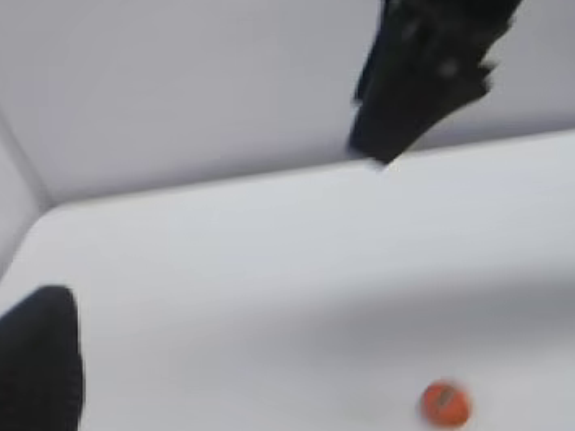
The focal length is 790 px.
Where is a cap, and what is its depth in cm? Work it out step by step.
Location: (446, 402)
Edges: (420, 400), (472, 410)
Size in the image = sqrt((472 - 420)**2 + (410 - 400)**2) = 53 px
Physical size ~ 3.2 cm
Distance from the camera = focal length * physical size / size in the image = 790 * 3.2 / 53 = 47.7 cm
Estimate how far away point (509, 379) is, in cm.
49.8
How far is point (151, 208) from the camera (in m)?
0.743
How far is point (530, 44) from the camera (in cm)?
66.6
